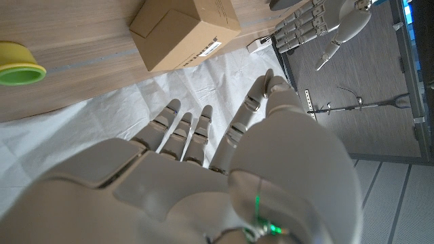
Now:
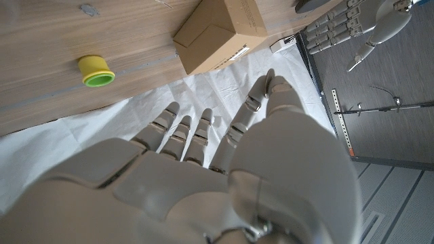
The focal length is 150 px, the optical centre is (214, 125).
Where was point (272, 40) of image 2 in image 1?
[249, 39]
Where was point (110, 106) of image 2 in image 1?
[61, 109]
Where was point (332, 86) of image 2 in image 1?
[305, 87]
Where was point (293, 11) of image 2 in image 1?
[268, 9]
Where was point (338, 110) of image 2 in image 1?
[311, 109]
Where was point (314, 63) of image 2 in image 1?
[289, 64]
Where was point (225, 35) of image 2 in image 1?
[188, 23]
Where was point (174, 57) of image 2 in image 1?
[137, 51]
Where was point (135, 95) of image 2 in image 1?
[96, 96]
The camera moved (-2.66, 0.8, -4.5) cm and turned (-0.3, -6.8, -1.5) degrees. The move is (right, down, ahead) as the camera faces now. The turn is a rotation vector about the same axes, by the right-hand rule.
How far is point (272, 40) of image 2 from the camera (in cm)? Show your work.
Match in image 1: (249, 39)
Lens distortion: small, but non-square pixels can throw off triangulation
Depth ~ 80.7 cm
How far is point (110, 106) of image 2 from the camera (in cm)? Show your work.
Match in image 1: (61, 109)
Lens distortion: small
Without the rotation = (61, 109) rotated by (0.3, 6.8, 1.5) degrees = (94, 107)
Parallax in x = 94 - 110 = -16 px
Pixels from centre = 94 - 214 = -120 px
Depth = (focal length * move right - pixels from centre * move ahead) / parallax = (150 * (-2.66) - (-120) * (-4.5)) / (-16) = (-399 - 540) / (-16) = -939 / (-16) = 58.7 cm
